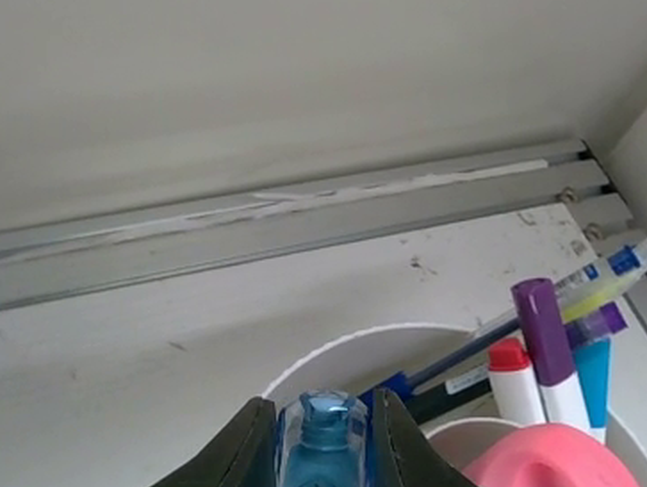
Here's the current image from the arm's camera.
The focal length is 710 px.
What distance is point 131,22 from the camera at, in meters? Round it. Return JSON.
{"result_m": 0.27}
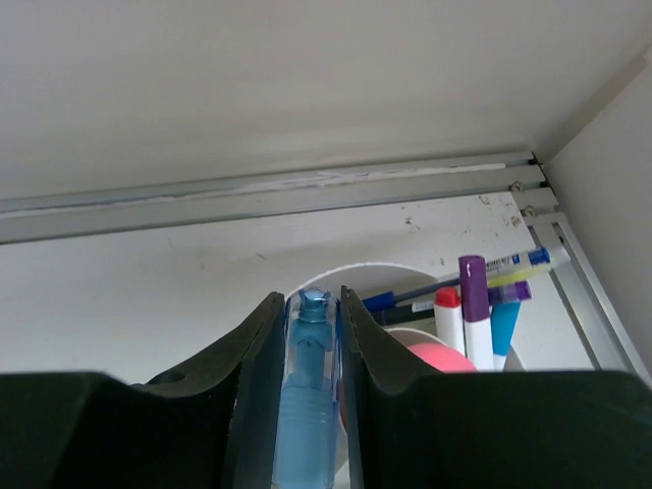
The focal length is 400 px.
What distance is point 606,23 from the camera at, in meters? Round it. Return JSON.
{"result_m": 0.29}
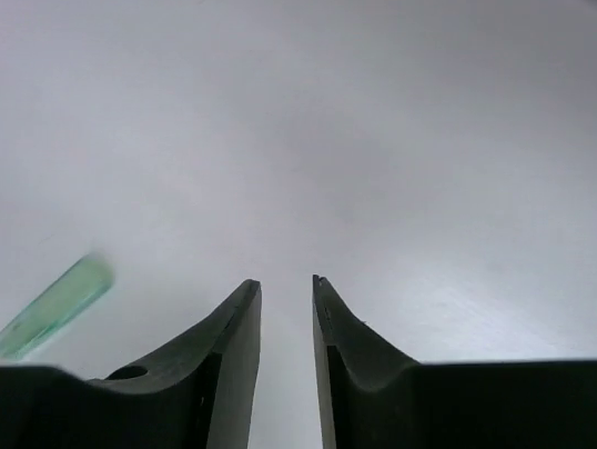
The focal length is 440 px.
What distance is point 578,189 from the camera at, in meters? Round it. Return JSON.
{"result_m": 0.28}
